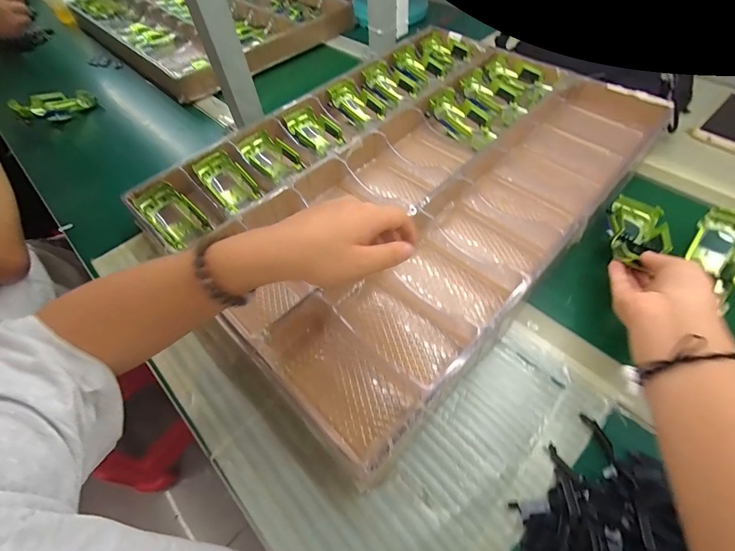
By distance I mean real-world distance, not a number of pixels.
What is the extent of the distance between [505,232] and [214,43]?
1.514 feet

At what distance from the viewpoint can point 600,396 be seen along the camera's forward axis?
1.038ft

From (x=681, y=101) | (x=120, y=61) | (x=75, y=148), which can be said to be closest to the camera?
(x=681, y=101)

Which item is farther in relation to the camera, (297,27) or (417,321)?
(297,27)

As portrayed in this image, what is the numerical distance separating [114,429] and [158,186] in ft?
1.02

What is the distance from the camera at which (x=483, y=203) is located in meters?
0.45

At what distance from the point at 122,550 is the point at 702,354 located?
15.94 inches

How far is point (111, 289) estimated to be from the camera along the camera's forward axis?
0.25 metres

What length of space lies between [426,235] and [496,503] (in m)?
0.28

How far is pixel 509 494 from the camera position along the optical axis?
278 mm

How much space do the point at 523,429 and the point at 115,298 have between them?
0.36m

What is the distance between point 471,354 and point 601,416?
0.14m

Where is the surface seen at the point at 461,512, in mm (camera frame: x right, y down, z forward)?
(78, 197, 275)

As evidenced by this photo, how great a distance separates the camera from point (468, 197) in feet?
1.50

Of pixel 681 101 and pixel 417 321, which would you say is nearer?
pixel 417 321

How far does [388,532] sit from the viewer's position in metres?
0.27

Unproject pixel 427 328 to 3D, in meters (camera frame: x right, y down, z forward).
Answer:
(0.065, 0.057, 0.354)

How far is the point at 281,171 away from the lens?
1.654ft

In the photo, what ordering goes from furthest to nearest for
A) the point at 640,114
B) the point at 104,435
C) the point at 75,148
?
the point at 75,148
the point at 640,114
the point at 104,435

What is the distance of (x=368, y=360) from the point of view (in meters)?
0.35

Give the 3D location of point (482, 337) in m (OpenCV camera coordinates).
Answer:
(0.107, 0.058, 0.307)

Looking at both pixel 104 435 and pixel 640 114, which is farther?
pixel 640 114

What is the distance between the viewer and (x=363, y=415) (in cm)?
31.4
